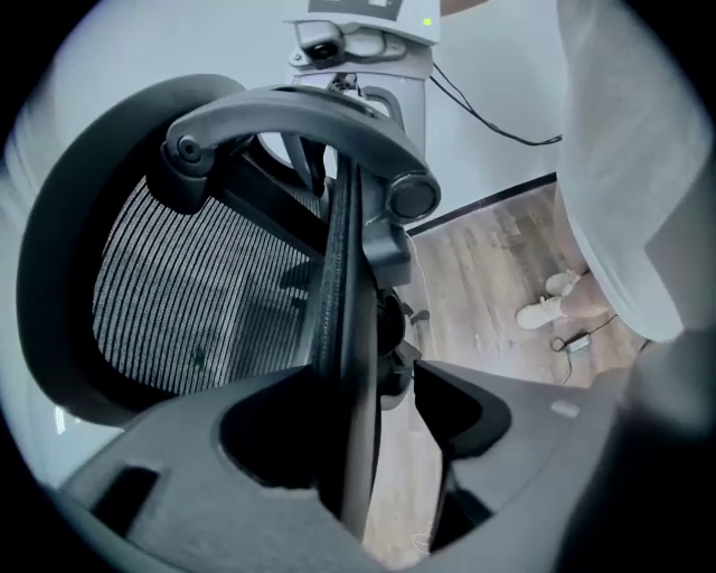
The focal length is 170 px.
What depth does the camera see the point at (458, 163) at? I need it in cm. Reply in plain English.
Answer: The point at (458, 163) sits 87.0 cm from the camera.
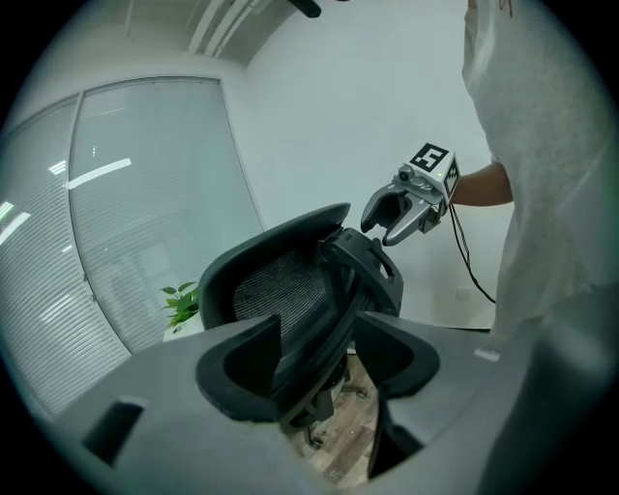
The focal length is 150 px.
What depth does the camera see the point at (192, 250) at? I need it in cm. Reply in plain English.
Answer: The point at (192, 250) sits 74.1 cm from the camera.
